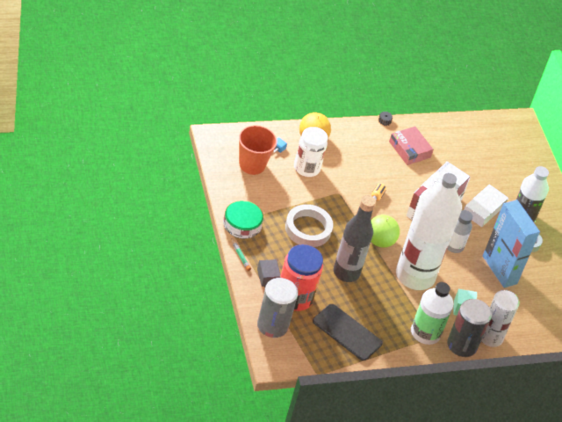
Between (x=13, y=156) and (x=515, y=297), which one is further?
(x=13, y=156)

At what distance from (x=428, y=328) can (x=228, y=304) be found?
3.788ft

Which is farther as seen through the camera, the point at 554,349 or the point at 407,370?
the point at 554,349

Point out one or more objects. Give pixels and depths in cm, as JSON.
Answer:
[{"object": "jar", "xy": [303, 273], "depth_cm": 327.5}, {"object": "bottle", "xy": [433, 315], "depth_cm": 329.5}]

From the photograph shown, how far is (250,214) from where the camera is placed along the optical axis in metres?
3.477

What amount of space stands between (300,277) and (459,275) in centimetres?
41.4

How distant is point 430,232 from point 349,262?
19.0cm

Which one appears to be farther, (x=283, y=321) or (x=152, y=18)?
(x=152, y=18)

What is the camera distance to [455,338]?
3329 mm

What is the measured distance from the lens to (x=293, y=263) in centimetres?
328.0

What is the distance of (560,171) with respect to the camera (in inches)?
148.35

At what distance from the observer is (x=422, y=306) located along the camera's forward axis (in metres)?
3.306

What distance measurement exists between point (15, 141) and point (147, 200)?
1.409 feet

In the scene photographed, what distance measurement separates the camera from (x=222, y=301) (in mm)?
4398

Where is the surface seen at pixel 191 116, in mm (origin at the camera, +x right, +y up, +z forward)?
(-267, 283, 4840)

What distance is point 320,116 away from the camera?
3.664m

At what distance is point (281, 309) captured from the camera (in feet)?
10.622

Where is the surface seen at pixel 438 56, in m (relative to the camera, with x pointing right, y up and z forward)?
(0.508, 0.496, 5.196)
